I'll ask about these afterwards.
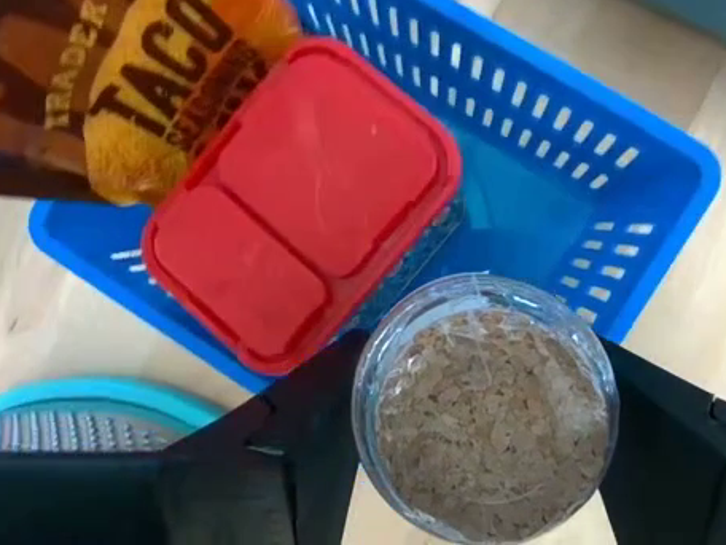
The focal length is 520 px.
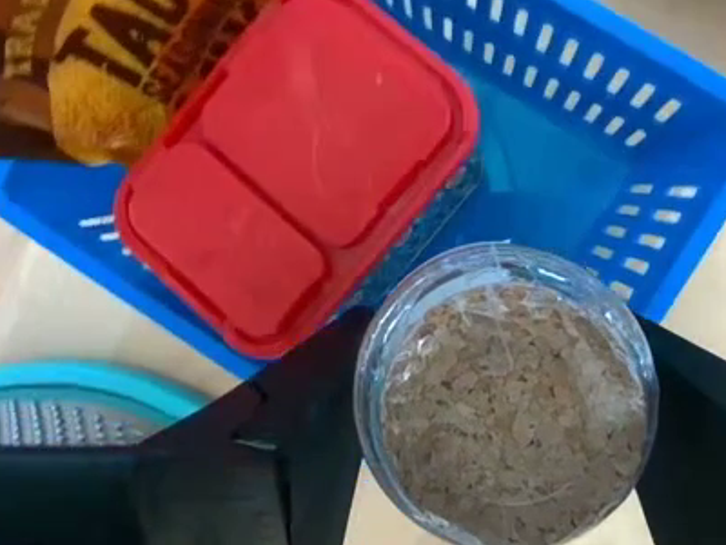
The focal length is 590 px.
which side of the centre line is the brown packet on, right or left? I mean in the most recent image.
left
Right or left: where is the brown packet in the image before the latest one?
left
